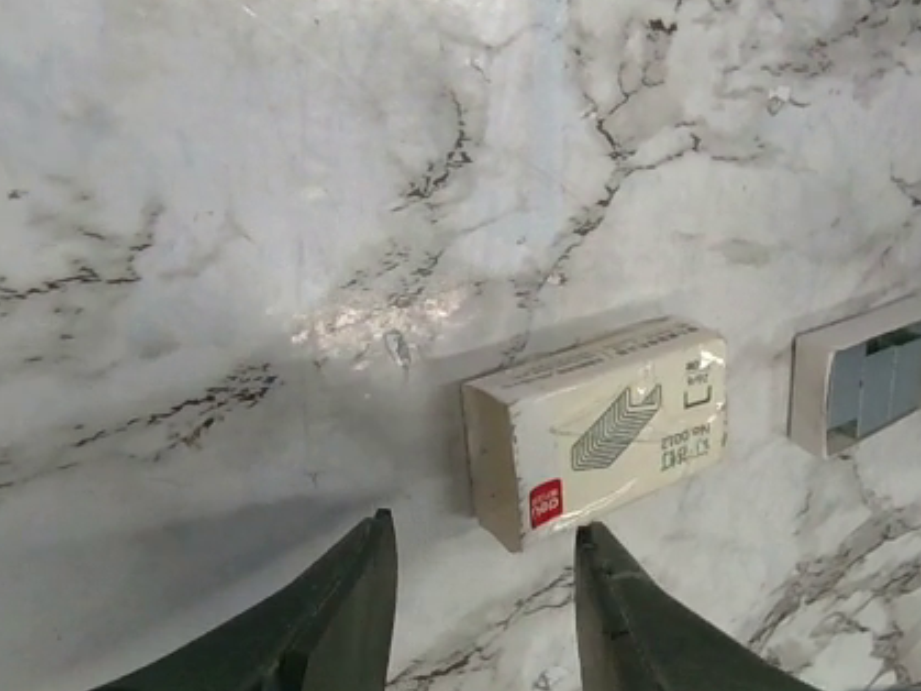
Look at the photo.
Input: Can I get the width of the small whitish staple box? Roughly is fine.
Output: Probably around 3 centimetres.
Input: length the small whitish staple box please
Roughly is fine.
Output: My estimate is 6 centimetres.
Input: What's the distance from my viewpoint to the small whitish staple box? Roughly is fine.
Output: Estimated at 16 centimetres.
